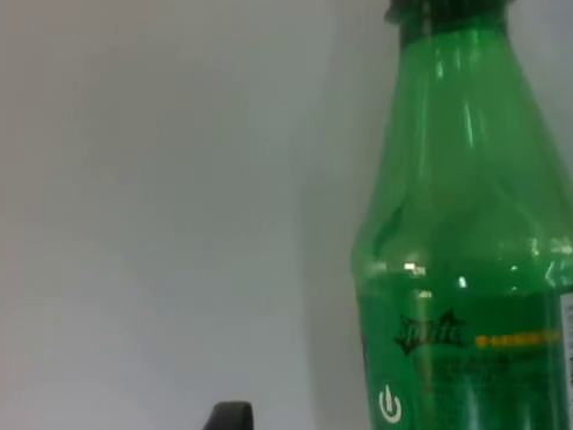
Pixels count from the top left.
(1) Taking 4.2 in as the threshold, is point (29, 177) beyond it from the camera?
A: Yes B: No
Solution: A
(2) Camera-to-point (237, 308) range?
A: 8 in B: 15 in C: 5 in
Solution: A
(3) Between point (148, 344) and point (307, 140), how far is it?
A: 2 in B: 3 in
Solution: B
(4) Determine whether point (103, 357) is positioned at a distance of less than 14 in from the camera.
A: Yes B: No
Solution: A
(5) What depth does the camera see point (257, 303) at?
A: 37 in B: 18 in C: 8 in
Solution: C
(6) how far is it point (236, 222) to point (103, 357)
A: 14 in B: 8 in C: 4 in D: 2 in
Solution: D
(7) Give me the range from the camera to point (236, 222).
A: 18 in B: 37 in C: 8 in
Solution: C
